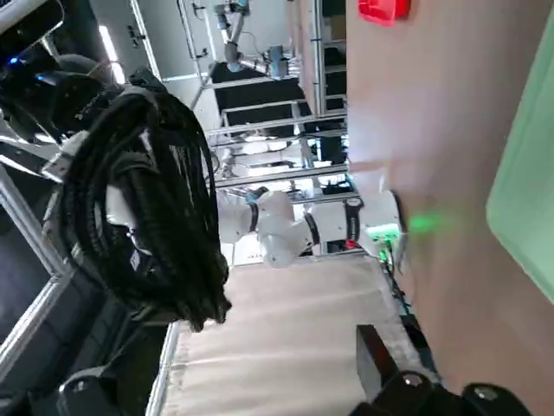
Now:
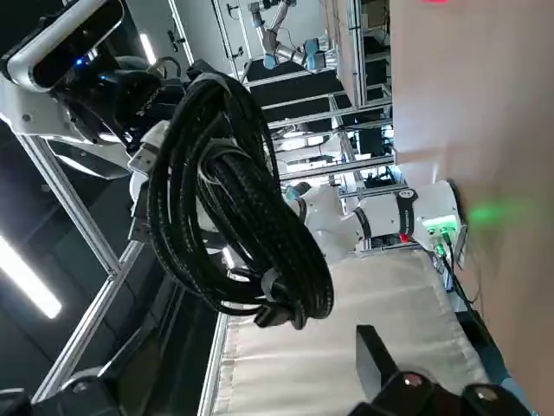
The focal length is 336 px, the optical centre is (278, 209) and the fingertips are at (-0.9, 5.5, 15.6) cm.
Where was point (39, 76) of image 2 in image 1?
out of view
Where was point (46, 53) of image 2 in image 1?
out of view
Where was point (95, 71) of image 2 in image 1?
[32, 71]
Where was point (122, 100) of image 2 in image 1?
[59, 103]
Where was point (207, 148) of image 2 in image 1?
[117, 161]
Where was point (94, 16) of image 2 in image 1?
[31, 17]
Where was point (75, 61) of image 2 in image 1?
[9, 60]
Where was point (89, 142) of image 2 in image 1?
[24, 141]
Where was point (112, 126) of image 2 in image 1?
[46, 127]
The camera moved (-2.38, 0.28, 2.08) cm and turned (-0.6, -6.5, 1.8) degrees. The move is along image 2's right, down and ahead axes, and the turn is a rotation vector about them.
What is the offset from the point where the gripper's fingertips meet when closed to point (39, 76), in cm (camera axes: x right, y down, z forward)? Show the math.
In image 1: out of view, so can't triangulate
Depth by eye ≈ 24.1 cm
Right of the camera ≈ -17.3 cm
Down from the camera ≈ -9.6 cm
From the fingertips = (right, down, depth) − fingertips = (-17.3, -9.6, 24.1) − (-0.9, 5.5, 15.6) = (-16.4, -15.1, 8.5) cm
Would closing now pinch that exact spot? no
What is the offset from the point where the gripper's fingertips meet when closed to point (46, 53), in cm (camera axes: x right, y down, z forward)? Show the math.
In image 1: out of view, so can't triangulate
Depth by eye ≈ 24.1 cm
Right of the camera ≈ -16.8 cm
Down from the camera ≈ -11.3 cm
From the fingertips = (right, down, depth) − fingertips = (-16.8, -11.3, 24.1) − (-0.9, 5.5, 15.6) = (-15.9, -16.8, 8.5) cm
Would closing now pinch that exact spot? no
